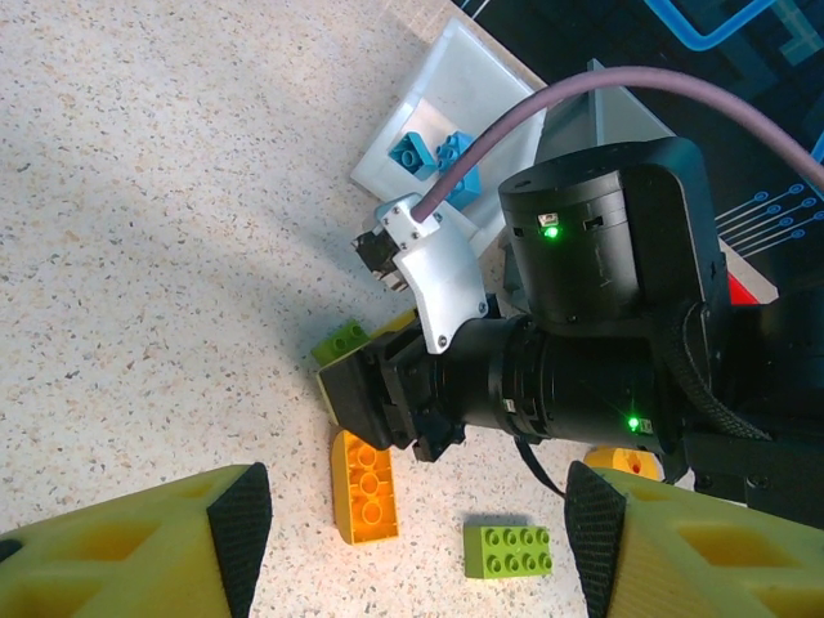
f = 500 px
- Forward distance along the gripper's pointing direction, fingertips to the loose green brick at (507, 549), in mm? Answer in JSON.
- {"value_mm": 160}
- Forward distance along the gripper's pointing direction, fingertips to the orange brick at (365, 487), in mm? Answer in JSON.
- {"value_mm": 150}
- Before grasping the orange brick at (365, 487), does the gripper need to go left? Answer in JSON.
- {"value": true}
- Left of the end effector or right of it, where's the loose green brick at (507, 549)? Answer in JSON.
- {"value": "right"}
